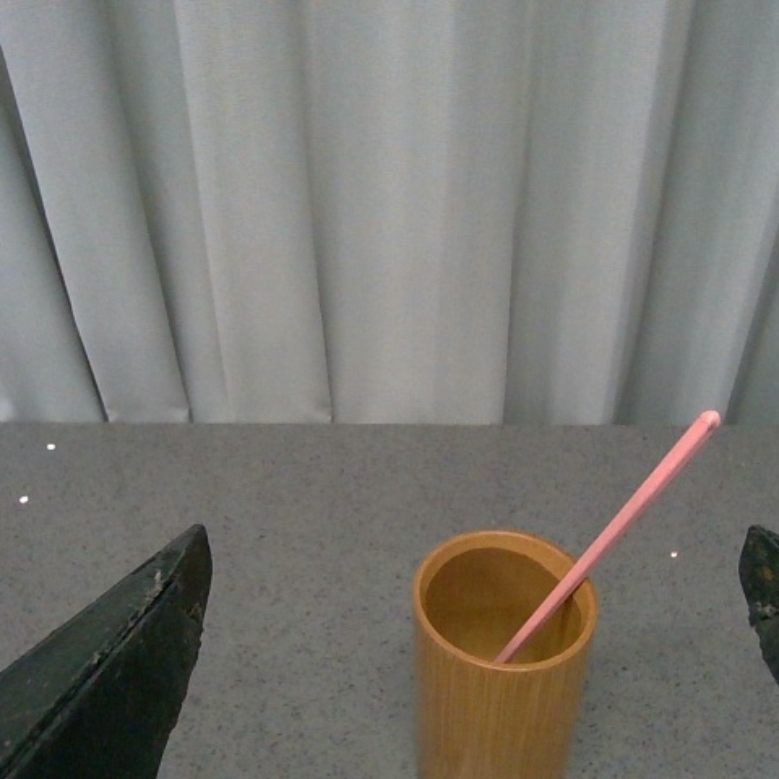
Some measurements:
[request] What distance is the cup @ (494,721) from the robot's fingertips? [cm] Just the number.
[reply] 20.2
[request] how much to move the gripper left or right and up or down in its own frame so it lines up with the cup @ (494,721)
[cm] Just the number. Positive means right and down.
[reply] (2.7, 18.0)
